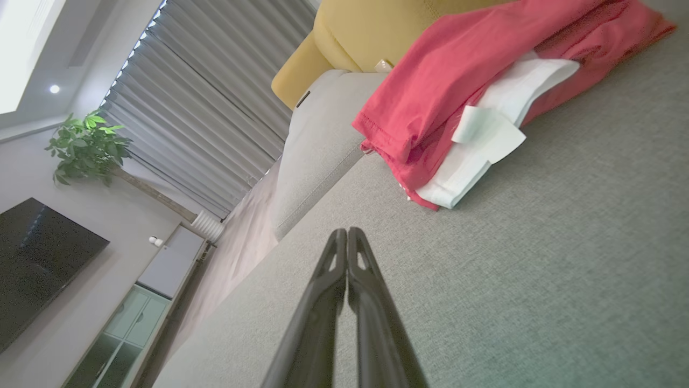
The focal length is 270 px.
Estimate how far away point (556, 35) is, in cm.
17.5
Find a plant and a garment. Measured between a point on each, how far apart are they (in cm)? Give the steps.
Plant: at (88, 145), depth ~ 259.4 cm
Garment: at (457, 92), depth ~ 19.0 cm
Gap in the image plane ~ 275.4 cm
Depth gap = 259.4 - 19.0 = 240.4 cm
Total distance = sqrt(gap in the image plane**2 + depth gap**2) = sqrt(275.4**2 + 240.4**2) = 365.6 cm
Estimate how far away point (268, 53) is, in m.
3.198
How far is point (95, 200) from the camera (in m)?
2.729
